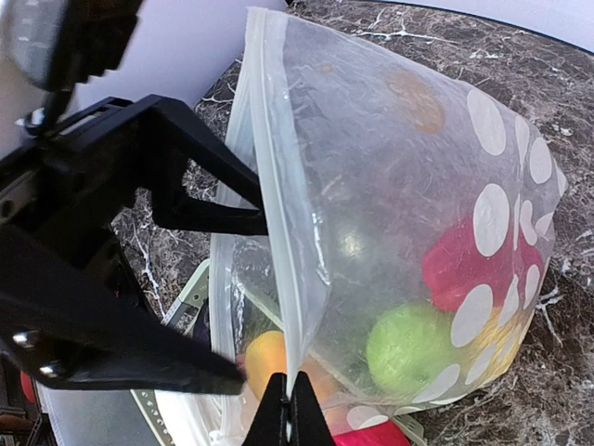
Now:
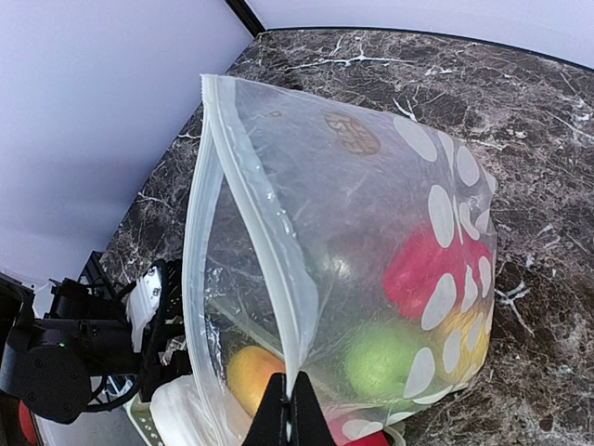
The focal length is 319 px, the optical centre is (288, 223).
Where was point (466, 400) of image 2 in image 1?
[486, 405]
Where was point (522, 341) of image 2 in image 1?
[550, 350]
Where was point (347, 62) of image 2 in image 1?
[387, 36]
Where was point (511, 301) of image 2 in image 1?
[544, 306]
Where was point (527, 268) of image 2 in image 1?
[563, 273]
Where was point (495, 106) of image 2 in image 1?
[541, 98]
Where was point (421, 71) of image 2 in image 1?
[466, 53]
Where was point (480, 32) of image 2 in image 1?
[528, 21]
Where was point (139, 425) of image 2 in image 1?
[140, 399]
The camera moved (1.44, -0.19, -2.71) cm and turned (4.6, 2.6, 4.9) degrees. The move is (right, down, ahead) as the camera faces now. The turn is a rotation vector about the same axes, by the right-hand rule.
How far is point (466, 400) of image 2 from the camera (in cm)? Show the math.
Match in image 1: (486, 405)
Lens distortion: too large to triangulate
Depth by eye ≈ 24.6 cm
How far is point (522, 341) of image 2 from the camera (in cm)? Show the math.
Match in image 1: (550, 350)
Lens distortion: too large to triangulate
Depth by eye ≈ 24.0 cm
